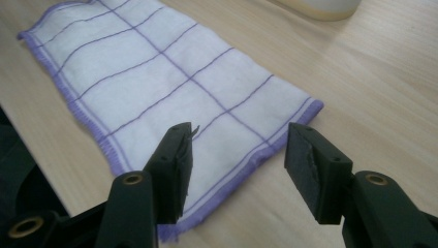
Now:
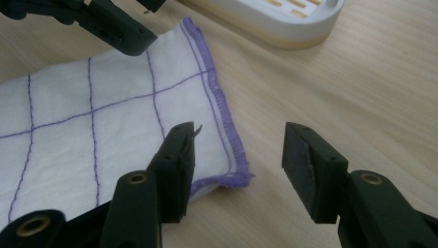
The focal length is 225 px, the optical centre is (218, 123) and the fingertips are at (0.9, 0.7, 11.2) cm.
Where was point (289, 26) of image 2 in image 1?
out of view
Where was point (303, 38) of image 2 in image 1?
[336, 10]
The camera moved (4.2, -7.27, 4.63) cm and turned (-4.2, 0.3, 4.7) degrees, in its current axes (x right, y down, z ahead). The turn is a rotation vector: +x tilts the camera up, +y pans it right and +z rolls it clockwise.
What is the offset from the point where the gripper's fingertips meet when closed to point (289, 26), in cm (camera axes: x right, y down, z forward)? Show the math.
Match in image 1: out of view, so can't triangulate
Depth: about 15.4 cm
Right of the camera = (x - centre x) * depth / focal length = (289 - 218) * 15.4 / 225 = 4.9 cm
Down from the camera = (y - centre y) * depth / focal length = (26 - 123) * 15.4 / 225 = -6.6 cm
From the fingertips = (right, down, depth) - fingertips = (4.9, -6.6, 15.4) - (0.9, 0.7, 11.2) = (4.0, -7.3, 4.2) cm
If I closed now, would that point be between the fingertips? no
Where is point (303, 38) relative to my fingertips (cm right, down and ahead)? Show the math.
Match in image 1: (336, 10)
Lens distortion: small
Without the rotation = (336, 10) rotated by (4.2, -0.3, -4.7) degrees = (329, -21)
Disparity in y = -21 - 38 = -59 px
Pixels from centre = -21 - 123 = -144 px
Depth = (focal length * move down - pixels from centre * move ahead) / disparity = (225 * (-7.27) - (-144) * 4.63) / (-59) = (-1635.75 - (-666.72)) / (-59) = -969.03 / (-59) = 16.4 cm
Right of the camera = (x - centre x) * depth / focal length = (303 - 218) * 16.4 / 225 = 6.2 cm
Down from the camera = (y - centre y) * depth / focal length = (38 - 123) * 16.4 / 225 = -6.2 cm
From the fingertips = (right, down, depth) - fingertips = (6.2, -6.2, 16.4) - (0.9, 0.7, 11.2) = (5.3, -6.9, 5.2) cm
If I closed now, would that point be between the fingertips? no
